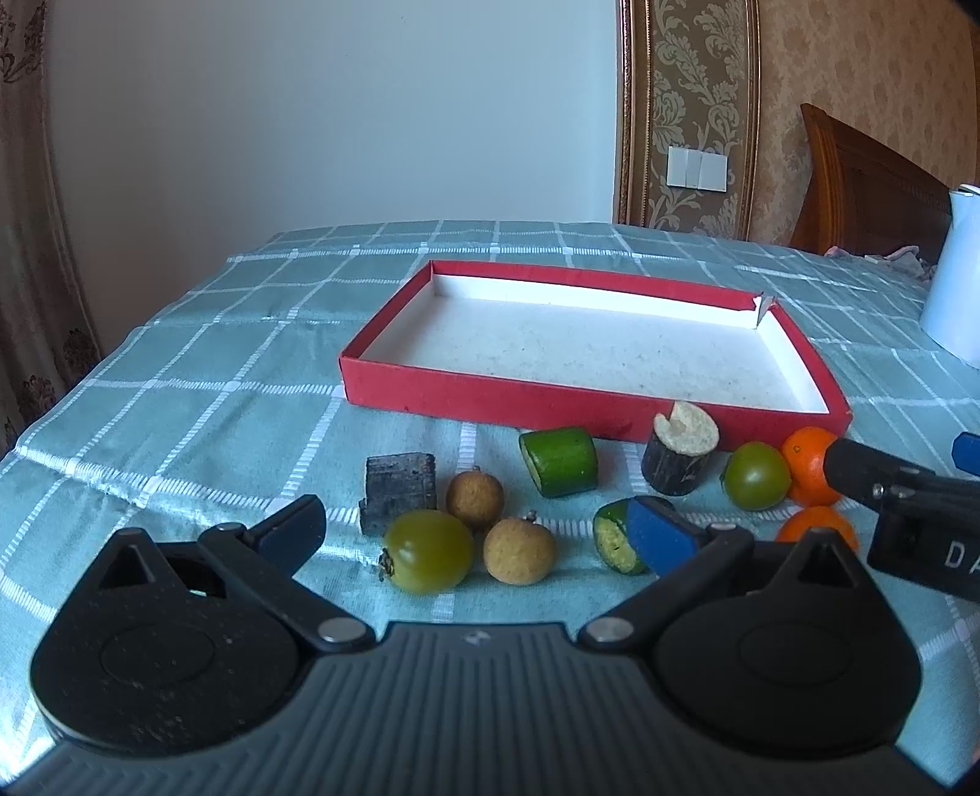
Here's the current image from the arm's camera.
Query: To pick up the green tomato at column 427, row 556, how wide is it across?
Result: Maybe 0.034 meters.
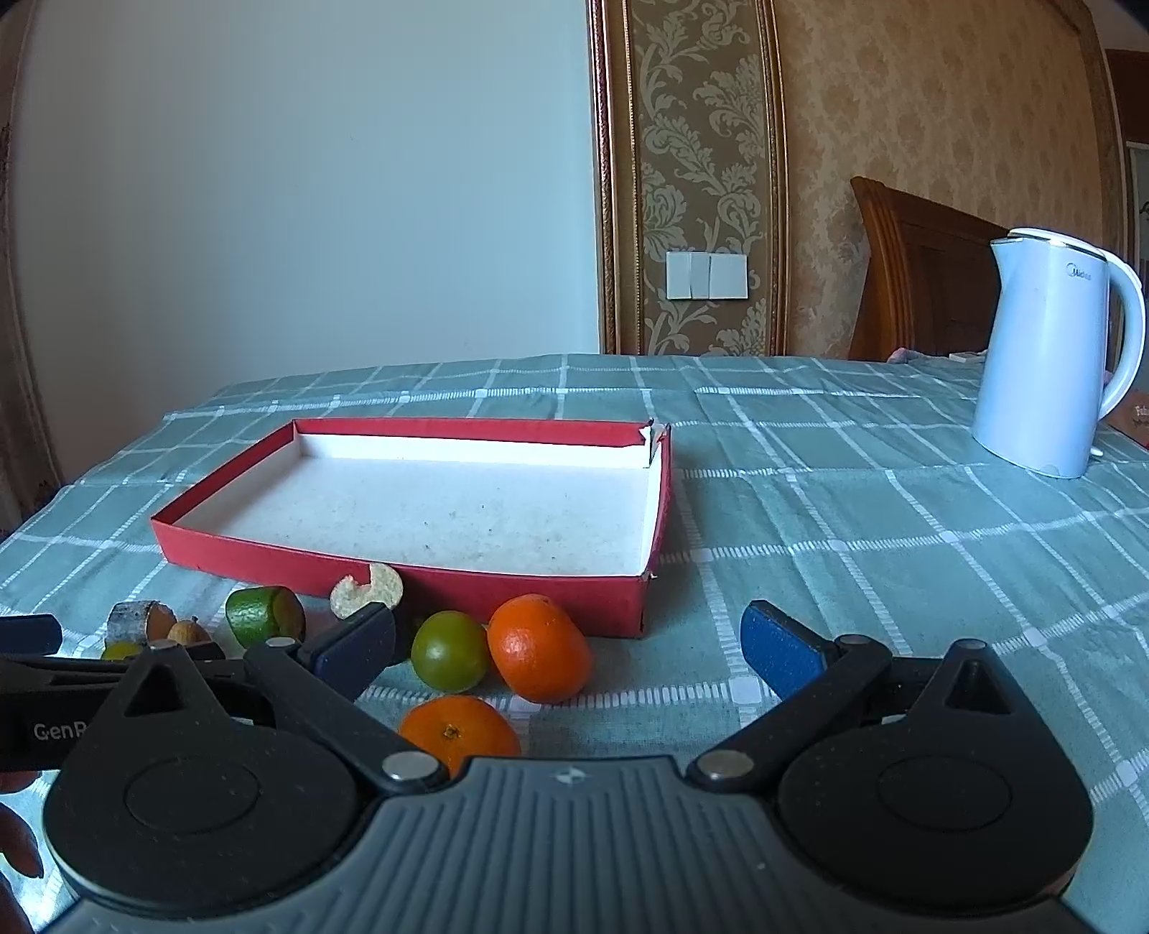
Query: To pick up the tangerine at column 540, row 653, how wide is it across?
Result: Maybe 0.034 meters.
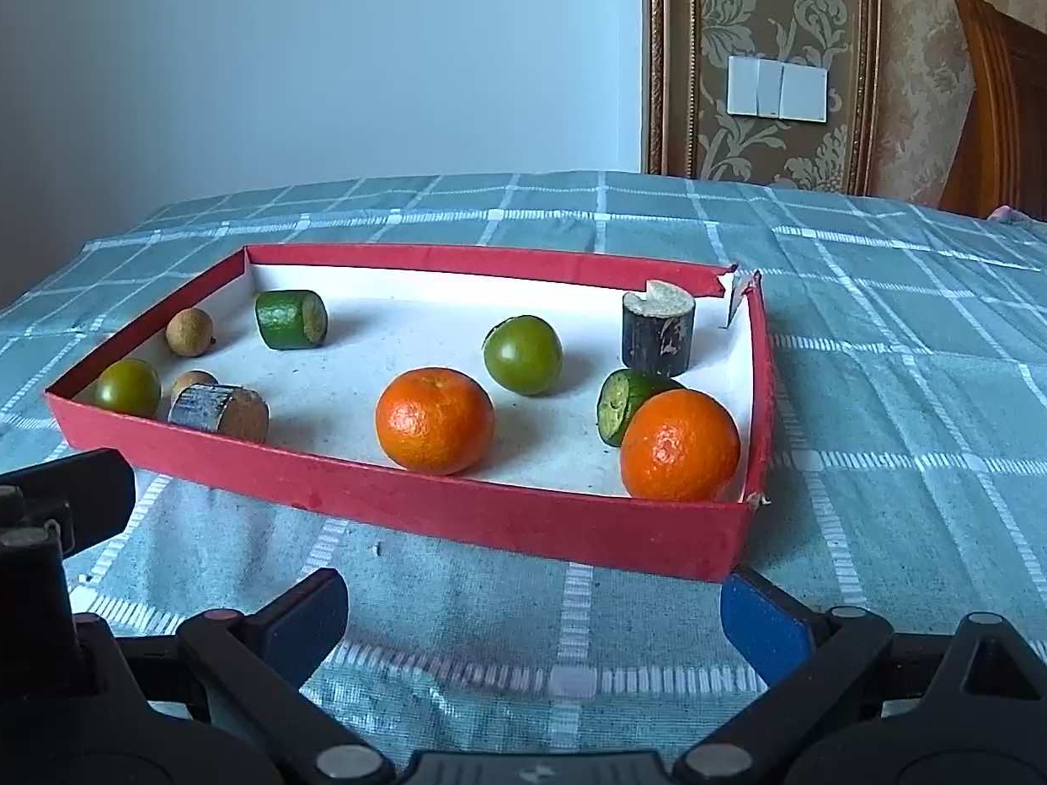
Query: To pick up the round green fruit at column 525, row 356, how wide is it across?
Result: Maybe 0.034 meters.
